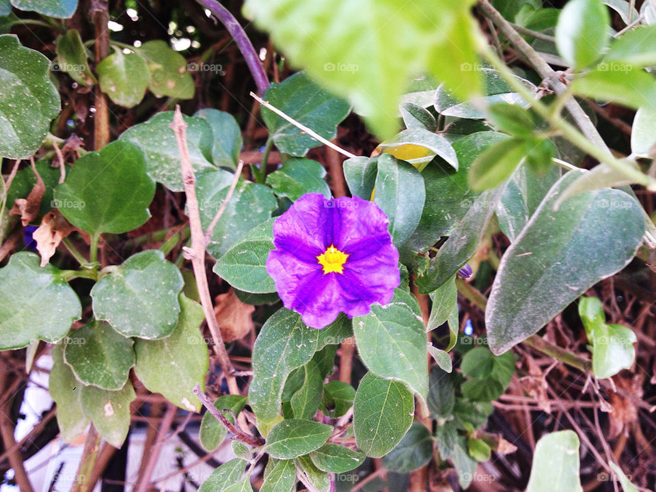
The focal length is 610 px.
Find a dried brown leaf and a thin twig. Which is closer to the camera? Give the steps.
Dried brown leaf: at (233, 316), depth ≈ 14.2 cm
Thin twig: at (199, 250), depth ≈ 11.1 cm
Compare the depths: 11.1 < 14.2
Answer: thin twig
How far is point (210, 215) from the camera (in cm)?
12.0
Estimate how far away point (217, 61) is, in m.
0.177
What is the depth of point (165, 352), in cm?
12.4
